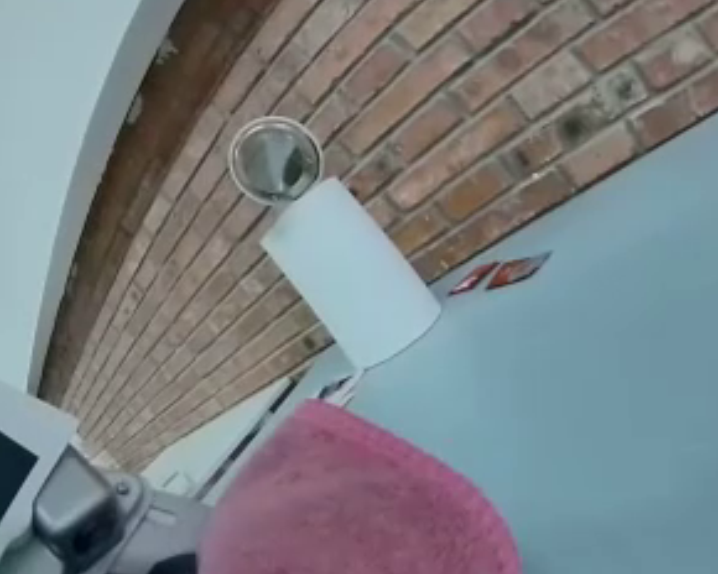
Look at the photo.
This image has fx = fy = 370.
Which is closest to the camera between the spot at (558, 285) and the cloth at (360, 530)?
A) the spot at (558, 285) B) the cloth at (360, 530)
B)
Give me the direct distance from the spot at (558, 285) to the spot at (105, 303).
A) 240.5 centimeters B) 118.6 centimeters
B)
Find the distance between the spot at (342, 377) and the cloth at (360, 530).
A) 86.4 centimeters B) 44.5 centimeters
B)
